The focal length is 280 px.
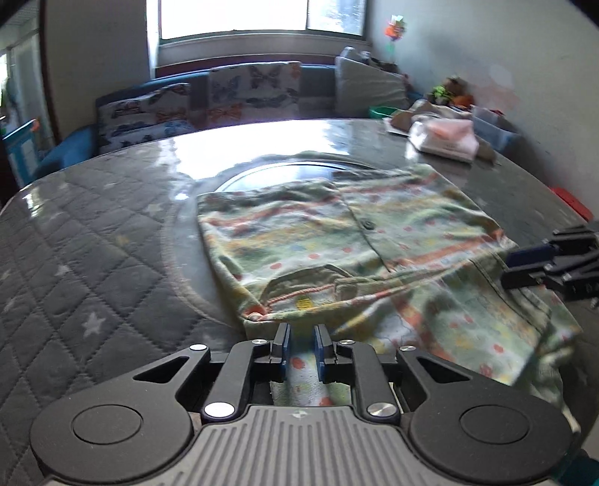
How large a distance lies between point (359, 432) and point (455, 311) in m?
0.17

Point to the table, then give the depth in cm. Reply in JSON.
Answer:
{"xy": [94, 239], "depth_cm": 24.7}

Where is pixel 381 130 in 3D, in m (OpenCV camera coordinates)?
(0.174, -0.289, 0.541)

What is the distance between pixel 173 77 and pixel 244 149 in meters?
1.56

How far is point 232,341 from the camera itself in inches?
6.98

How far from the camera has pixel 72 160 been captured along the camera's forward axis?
940mm

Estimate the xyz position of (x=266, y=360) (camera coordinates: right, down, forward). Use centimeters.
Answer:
(-1.3, 3.6, 9.9)

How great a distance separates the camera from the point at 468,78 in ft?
4.63

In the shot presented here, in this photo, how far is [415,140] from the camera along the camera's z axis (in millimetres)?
471

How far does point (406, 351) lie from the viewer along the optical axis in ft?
0.30

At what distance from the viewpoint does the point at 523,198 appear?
37.8cm

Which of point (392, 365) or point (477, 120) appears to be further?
point (477, 120)

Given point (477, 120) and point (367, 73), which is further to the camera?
point (367, 73)

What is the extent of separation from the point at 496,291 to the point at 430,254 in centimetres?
7.4

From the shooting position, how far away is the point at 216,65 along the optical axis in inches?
63.61

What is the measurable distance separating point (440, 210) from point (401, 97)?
6.467ft

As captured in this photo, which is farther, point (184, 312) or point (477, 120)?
point (477, 120)

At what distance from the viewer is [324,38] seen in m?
2.02
